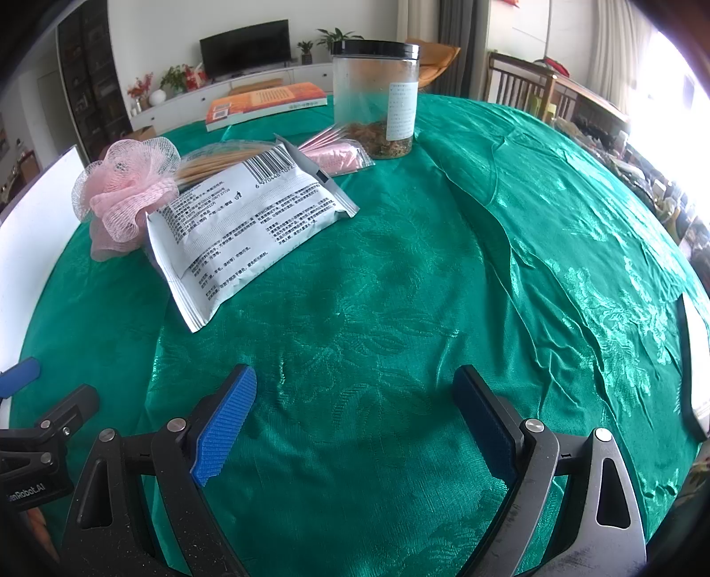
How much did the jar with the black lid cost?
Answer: Can't tell from the photo.
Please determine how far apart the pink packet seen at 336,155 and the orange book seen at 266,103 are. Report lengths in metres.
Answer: about 0.27m
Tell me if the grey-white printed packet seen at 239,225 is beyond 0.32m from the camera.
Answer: nope
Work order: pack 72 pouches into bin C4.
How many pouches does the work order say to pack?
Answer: 72 pouches
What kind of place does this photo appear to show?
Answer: It looks like a living room in a home, with a table in the foreground.
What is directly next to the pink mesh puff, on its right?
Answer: The white printed packet.
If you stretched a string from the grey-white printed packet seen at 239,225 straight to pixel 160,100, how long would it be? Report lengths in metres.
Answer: about 3.08m
